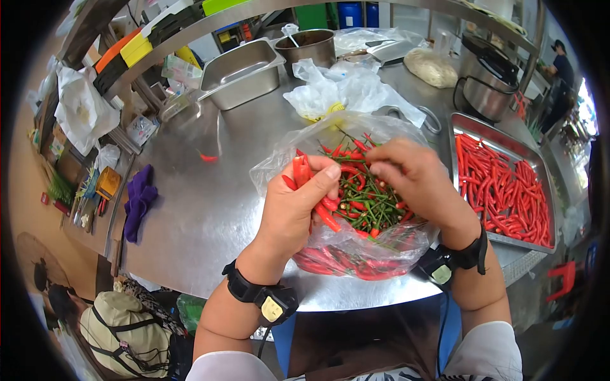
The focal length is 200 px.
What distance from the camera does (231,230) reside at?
1.126 ft

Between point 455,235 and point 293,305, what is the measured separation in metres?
0.201

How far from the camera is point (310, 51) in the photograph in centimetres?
46.7

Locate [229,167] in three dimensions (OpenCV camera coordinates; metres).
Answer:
(-0.174, -0.038, 0.418)

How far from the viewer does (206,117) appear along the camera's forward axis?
0.561 meters

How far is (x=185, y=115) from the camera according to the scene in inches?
23.90

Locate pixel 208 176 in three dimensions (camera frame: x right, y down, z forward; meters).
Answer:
(-0.231, -0.018, 0.417)

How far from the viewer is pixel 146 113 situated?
0.680m

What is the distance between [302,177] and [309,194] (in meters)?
0.021

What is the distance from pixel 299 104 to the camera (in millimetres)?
438

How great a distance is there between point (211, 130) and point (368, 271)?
1.743ft

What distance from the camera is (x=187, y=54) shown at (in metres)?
0.833

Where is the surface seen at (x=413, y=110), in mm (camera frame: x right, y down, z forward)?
(246, -170, 381)

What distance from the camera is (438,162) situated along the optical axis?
17.5 cm

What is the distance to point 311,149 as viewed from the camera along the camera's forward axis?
340 mm

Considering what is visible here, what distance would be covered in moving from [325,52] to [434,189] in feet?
1.675

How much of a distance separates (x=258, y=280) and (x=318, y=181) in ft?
0.442

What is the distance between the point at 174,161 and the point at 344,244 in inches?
20.21
